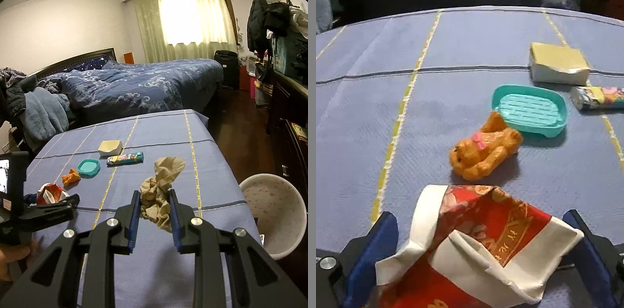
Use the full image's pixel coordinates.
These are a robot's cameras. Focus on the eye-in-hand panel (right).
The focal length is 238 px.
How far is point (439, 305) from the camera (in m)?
0.07
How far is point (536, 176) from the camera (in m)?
0.14
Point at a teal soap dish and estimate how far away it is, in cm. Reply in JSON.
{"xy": [530, 110], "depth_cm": 15.9}
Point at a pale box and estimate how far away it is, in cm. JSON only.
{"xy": [559, 63], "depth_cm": 18.0}
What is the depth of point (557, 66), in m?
0.18
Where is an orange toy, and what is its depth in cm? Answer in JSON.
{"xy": [485, 150], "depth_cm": 12.6}
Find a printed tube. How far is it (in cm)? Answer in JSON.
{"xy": [611, 100], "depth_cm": 16.7}
